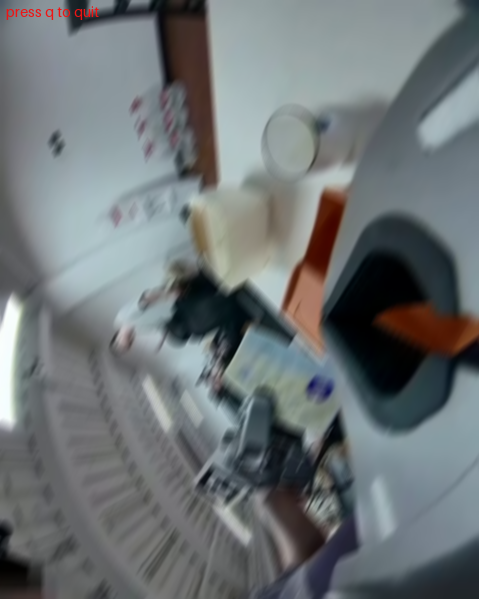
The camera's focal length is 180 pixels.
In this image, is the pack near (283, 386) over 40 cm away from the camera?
No.

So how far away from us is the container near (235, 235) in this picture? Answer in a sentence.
The distance from the camera to the container near (235, 235) is 32.4 cm.

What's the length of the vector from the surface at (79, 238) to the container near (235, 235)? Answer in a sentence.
distance from the surface at (79, 238) to the container near (235, 235) is roughly 241.7 cm

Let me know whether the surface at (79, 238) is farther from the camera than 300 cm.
No.

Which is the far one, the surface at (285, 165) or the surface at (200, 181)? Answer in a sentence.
Of the two, the surface at (285, 165) and the surface at (200, 181), the farther is the surface at (200, 181).

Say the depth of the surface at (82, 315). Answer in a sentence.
Looking through the camera, the surface at (82, 315) is about 234.7 cm away.

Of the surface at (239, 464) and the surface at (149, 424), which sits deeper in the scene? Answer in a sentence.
Checking the surface at (239, 464) against the surface at (149, 424), the farther from the camera turns out to be the surface at (149, 424).

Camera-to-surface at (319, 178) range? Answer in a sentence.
The depth of the surface at (319, 178) is 23.6 cm.

